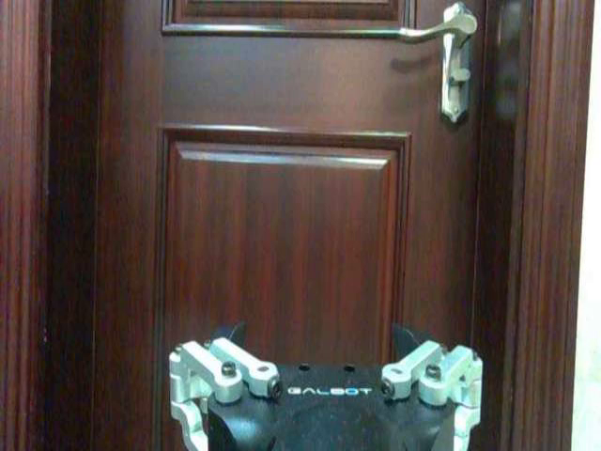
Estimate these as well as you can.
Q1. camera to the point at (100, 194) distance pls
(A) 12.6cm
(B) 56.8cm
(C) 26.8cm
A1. (B) 56.8cm

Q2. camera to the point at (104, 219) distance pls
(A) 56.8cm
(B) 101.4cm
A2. (A) 56.8cm

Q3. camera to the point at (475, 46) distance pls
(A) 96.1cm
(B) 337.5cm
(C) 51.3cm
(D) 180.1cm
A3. (C) 51.3cm

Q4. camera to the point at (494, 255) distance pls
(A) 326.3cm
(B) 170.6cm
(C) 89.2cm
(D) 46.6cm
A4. (D) 46.6cm

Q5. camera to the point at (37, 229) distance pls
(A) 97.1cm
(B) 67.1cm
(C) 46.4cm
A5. (C) 46.4cm

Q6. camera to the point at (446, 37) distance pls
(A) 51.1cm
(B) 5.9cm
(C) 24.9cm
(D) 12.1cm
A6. (A) 51.1cm

